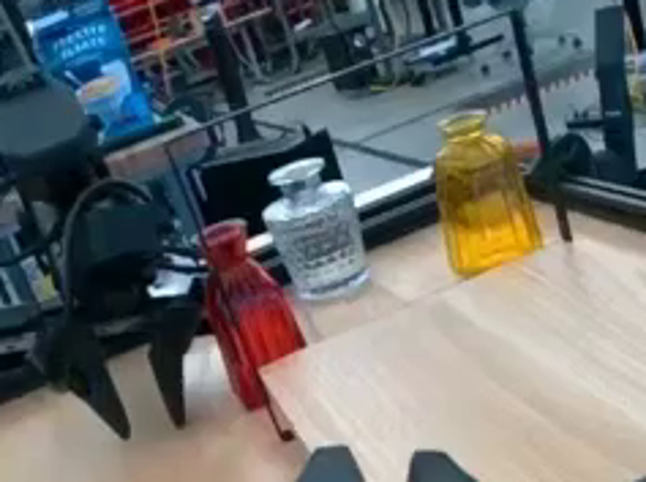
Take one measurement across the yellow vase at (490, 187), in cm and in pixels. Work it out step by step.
Physical size ≈ 5.7 cm
Edge pixels: (439, 201), (520, 179)
Size in the image = √((520 - 439)² + (201 - 179)²) = 84 px
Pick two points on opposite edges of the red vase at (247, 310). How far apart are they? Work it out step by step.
Physical size ≈ 5.1 cm
Edge pixels: (210, 324), (285, 298)
Size in the image = √((285 - 210)² + (324 - 298)²) = 79 px
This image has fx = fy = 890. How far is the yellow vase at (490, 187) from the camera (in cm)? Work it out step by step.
Depth = focal length × physical size / size in the image = 890 × 5.7 / 84 = 60.4 cm
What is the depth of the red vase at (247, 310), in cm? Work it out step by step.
Depth = focal length × physical size / size in the image = 890 × 5.1 / 79 = 57.5 cm
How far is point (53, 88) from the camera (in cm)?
55.7
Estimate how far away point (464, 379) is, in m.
0.397
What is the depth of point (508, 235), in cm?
60.9
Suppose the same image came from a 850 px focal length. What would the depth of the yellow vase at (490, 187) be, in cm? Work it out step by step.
Depth = focal length × physical size / size in the image = 850 × 5.7 / 84 = 57.7 cm
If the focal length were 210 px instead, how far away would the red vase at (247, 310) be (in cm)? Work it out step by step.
Depth = focal length × physical size / size in the image = 210 × 5.1 / 79 = 13.6 cm
